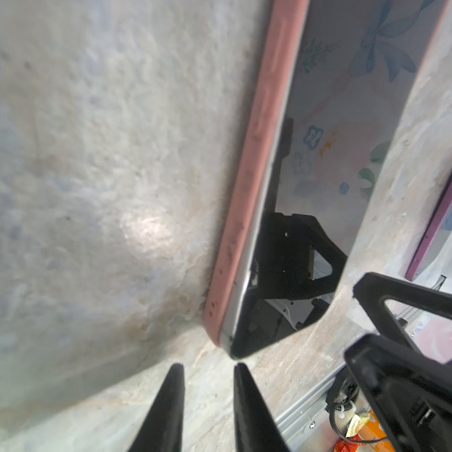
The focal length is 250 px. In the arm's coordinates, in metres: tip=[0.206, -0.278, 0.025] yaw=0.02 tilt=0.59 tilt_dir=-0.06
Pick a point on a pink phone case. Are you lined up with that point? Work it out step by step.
Pink phone case: at (288, 14)
Going straight down, the gripper lands at: (184, 345)
Gap right in the image ≈ 0.031 m
Gap up in the image ≈ 0.104 m
Image right, in the arm's axes = (cos(yaw), sin(yaw)) = (cos(0.02), sin(0.02)) = (1.000, 0.020)
Image up, in the arm's axes = (-sin(yaw), cos(yaw)) = (-0.020, 1.000)
Move = gap right · image right + gap up · image up = 0.031 · (1.000, 0.020) + 0.104 · (-0.020, 1.000) = (0.029, 0.105) m
Target = tip + move = (0.206, -0.278) + (0.029, 0.105) = (0.235, -0.173) m
Length of the move = √(0.029² + 0.105²) = 0.109 m
Lined up (within 0.02 m)? 0.109 ≥ 0.02, so no
